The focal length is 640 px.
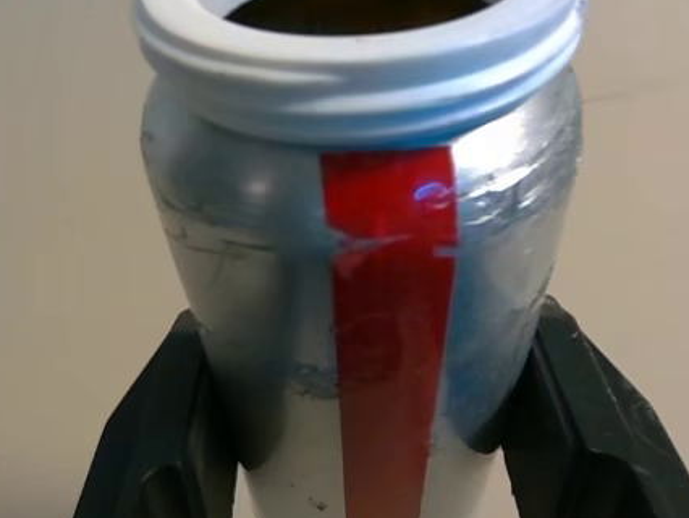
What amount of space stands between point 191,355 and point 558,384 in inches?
2.00

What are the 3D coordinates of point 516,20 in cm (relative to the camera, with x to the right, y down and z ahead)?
(1.5, -2.1, 5.6)

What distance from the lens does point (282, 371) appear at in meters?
0.074

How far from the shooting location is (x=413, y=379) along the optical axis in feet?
0.240

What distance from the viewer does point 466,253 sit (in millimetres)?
62

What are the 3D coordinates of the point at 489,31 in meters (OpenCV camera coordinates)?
(0.012, -0.019, 0.055)

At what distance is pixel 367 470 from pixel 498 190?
1.73 inches

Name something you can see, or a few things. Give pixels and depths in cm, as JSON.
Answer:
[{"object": "bottle", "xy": [364, 216], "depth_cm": 5.8}]

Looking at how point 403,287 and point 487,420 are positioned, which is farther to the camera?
point 487,420

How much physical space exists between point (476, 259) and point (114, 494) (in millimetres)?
48

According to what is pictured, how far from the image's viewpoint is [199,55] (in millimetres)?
56

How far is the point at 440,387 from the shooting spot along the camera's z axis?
0.249ft

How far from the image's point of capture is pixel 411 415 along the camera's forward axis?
7.8 cm

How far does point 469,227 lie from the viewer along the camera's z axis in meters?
0.061

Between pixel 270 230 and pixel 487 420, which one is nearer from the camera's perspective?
pixel 270 230

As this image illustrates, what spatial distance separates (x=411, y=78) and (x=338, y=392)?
0.037 metres

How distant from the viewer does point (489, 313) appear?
2.77 inches
